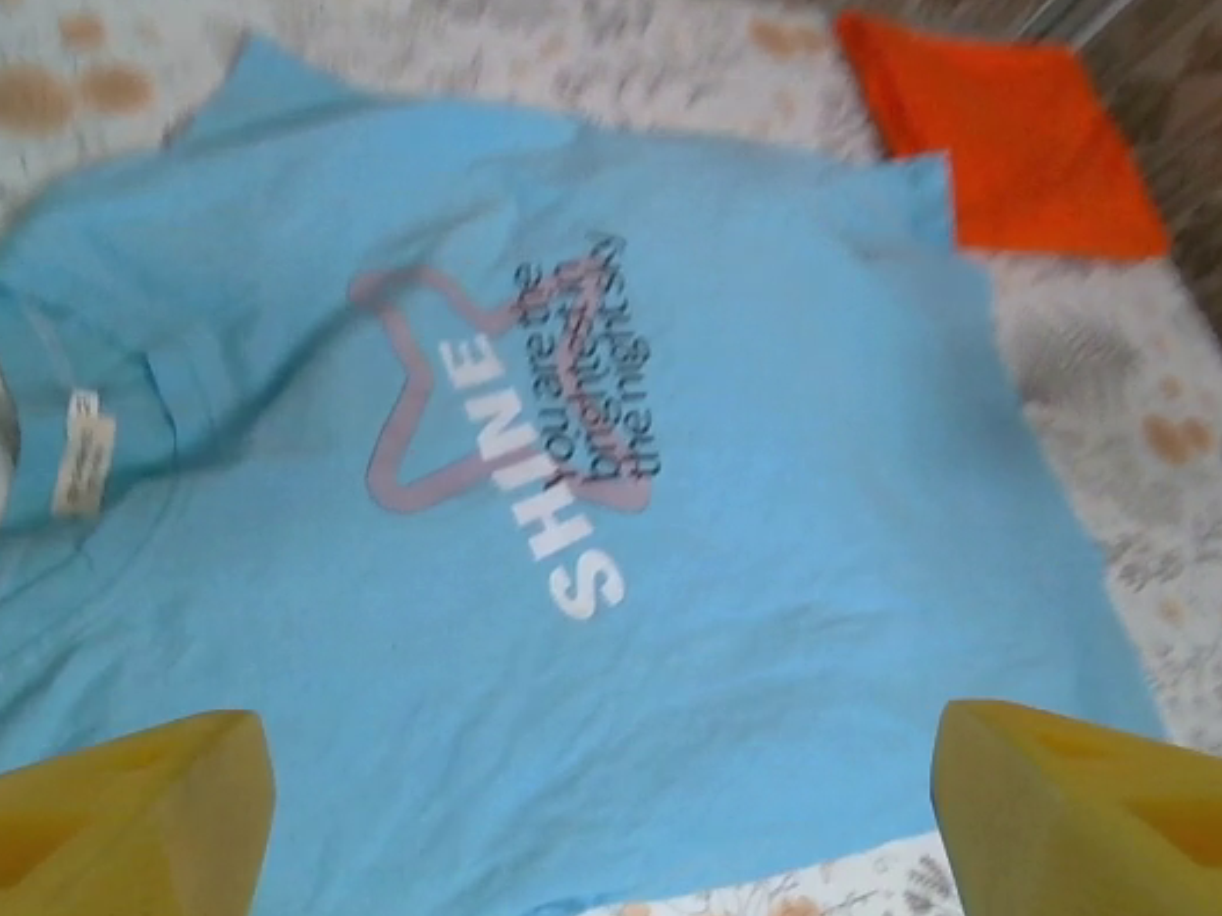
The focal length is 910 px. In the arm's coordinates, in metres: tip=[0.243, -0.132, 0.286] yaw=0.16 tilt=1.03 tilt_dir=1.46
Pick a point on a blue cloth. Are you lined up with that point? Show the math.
Blue cloth: pixel (590, 481)
Going straight down, the gripper lands at: (287, 875)
Error right in the picture: about 0.115 m
Error up in the picture: about 0.172 m
Picture right, in the arm's axes = (cos(yaw), sin(yaw)) = (cos(0.16), sin(0.16)) = (0.987, 0.159)
Picture up, in the arm's axes = (-sin(yaw), cos(yaw)) = (-0.159, 0.987)
Move = error right * picture right + error up * picture up = 0.115 * (0.987, 0.159) + 0.172 * (-0.159, 0.987) = (0.086, 0.188) m
Goal = tip + move = (0.243, -0.132) + (0.086, 0.188) = (0.329, 0.056) m
Length of the move = sqrt(0.086^2 + 0.188^2) = 0.207 m
Lined up (within 0.02 m)? 0.207 >= 0.02, so no
